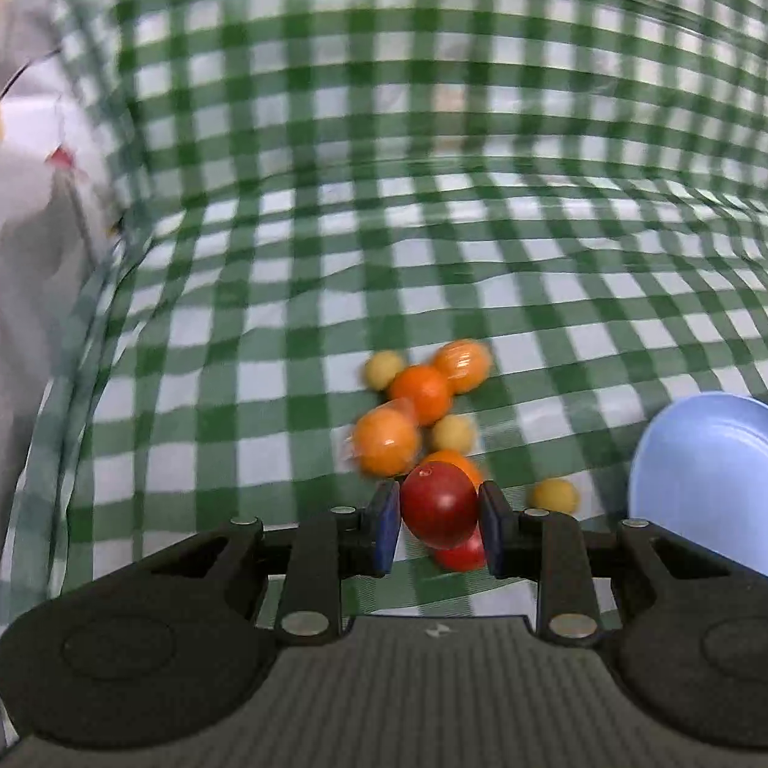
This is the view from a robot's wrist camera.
breadth of the orange @ <421, 385> = 2.6 cm
straight-line distance the red tomato @ <439, 498> to the green-checked cloth @ <625, 180> = 51.1 cm
the orange @ <421, 385>/the green-checked cloth @ <625, 180> farther from lens = the green-checked cloth
